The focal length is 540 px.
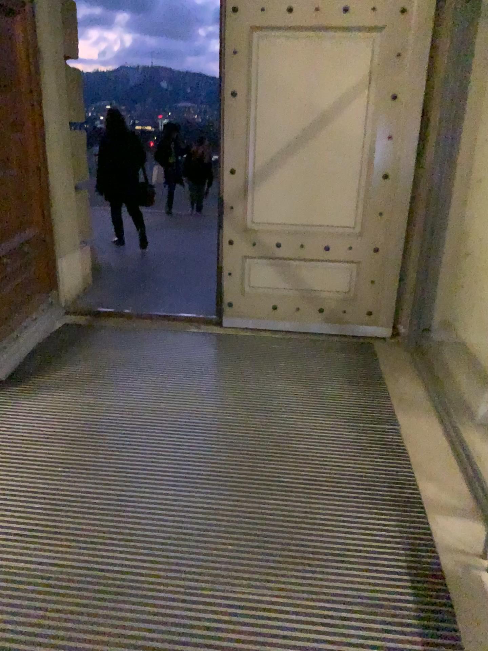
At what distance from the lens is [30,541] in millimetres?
2127

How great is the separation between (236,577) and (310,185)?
2.84 meters

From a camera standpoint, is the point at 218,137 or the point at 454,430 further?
the point at 218,137

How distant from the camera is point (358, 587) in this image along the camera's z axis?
1956 mm

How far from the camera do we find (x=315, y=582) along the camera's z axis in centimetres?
197

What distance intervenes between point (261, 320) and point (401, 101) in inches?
74.8

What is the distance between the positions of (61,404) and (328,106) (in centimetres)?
268

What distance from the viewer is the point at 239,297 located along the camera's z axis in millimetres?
4371

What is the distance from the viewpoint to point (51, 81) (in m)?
4.19

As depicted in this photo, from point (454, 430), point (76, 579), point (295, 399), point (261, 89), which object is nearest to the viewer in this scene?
point (76, 579)

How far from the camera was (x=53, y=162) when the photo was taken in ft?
13.9

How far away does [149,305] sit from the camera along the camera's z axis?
469 centimetres

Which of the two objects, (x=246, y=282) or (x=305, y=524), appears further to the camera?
(x=246, y=282)

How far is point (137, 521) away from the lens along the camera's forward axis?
2260 mm

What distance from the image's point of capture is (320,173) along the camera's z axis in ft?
13.0

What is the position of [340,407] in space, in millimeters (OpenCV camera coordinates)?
(586, 531, 3250)

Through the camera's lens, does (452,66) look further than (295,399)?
Yes

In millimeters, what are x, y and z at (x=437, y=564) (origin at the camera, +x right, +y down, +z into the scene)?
(742, 941, 2070)

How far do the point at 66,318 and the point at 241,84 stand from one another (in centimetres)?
229

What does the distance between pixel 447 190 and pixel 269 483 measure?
8.21ft

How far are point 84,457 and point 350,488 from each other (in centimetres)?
130

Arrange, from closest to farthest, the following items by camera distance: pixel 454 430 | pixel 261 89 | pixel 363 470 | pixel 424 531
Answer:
1. pixel 424 531
2. pixel 363 470
3. pixel 454 430
4. pixel 261 89

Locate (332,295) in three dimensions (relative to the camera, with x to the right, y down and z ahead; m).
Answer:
(0.71, -0.18, 4.27)
